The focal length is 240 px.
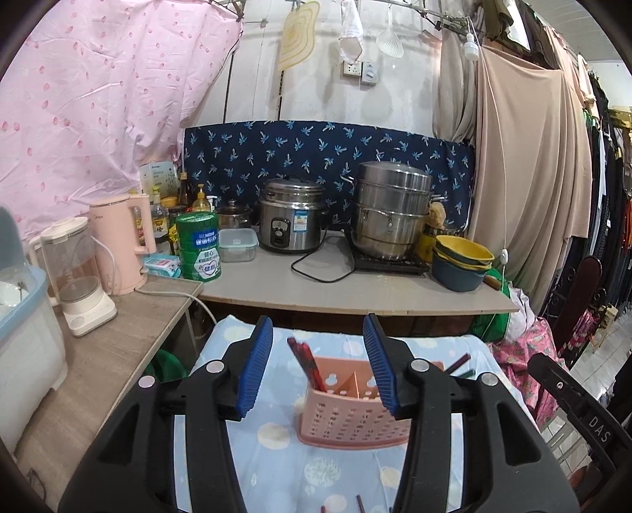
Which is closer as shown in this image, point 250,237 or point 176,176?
point 250,237

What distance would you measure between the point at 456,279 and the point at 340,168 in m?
0.674

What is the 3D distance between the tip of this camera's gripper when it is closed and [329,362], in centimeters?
18.6

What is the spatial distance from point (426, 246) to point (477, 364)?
1.844 ft

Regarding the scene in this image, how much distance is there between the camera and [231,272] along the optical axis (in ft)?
2.390

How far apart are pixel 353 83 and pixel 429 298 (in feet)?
3.424

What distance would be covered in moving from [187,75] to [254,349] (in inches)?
46.39

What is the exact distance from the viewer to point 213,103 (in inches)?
39.05

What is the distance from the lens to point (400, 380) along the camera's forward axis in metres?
0.071

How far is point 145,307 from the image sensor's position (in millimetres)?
455

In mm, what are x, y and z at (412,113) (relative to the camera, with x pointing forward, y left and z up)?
(1035, -496, 739)

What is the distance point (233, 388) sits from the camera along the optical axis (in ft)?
0.227

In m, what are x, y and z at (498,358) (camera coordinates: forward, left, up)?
(0.705, -0.727, -0.412)

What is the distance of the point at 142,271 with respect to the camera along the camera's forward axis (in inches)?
20.86

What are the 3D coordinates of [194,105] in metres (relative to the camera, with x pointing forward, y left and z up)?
(0.888, 0.582, 0.718)

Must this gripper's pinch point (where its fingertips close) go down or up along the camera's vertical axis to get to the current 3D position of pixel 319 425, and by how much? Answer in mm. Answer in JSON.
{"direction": "down", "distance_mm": 185}

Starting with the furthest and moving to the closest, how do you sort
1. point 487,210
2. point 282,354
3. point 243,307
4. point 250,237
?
1. point 487,210
2. point 250,237
3. point 243,307
4. point 282,354

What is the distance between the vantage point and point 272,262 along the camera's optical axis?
0.822m

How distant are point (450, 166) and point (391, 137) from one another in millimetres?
317

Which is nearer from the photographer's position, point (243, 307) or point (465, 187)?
point (243, 307)

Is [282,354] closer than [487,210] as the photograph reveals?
Yes

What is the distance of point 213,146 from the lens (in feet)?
3.273

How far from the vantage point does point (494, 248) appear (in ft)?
3.302

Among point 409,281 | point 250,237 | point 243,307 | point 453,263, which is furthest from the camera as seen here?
point 250,237

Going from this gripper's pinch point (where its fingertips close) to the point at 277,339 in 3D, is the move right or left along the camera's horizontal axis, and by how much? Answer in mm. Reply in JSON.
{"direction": "left", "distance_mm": 84}

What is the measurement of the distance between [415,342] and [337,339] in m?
0.195

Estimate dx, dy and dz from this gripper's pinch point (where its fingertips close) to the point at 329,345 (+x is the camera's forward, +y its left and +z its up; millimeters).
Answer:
(370, -27, -159)
